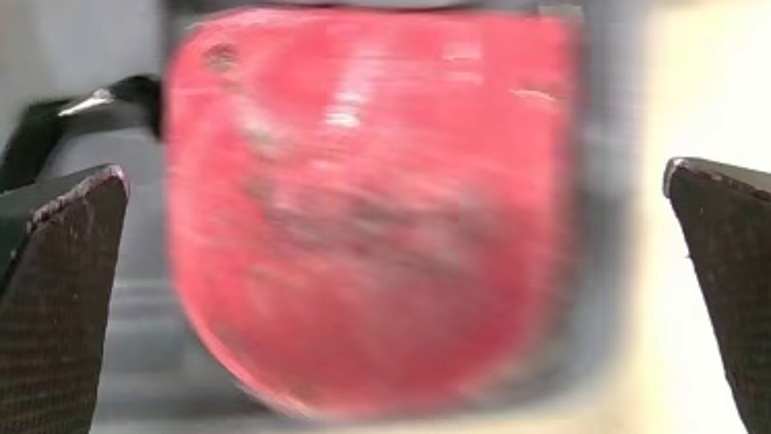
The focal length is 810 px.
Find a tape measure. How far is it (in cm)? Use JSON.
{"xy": [368, 207], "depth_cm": 10.9}
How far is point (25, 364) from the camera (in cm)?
6.9
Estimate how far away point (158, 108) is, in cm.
12.3
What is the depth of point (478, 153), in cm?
11.1
